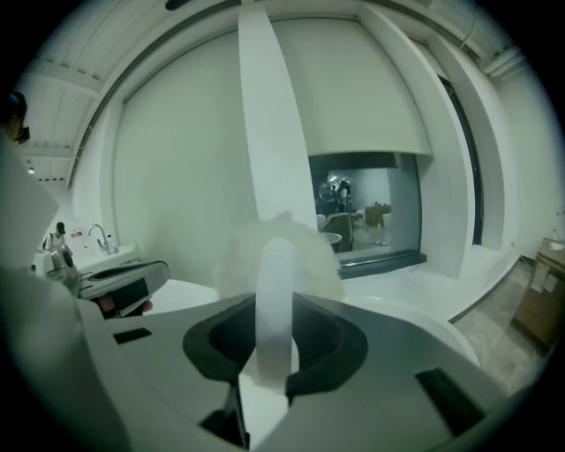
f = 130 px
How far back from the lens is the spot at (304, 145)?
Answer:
16.7 inches.
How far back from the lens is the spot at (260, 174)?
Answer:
17.8 inches.
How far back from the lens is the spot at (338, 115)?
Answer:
20.1 inches.
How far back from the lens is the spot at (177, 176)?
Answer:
25.1 inches.
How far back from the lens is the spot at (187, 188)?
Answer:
25.3 inches.
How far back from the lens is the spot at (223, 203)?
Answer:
25.3 inches.
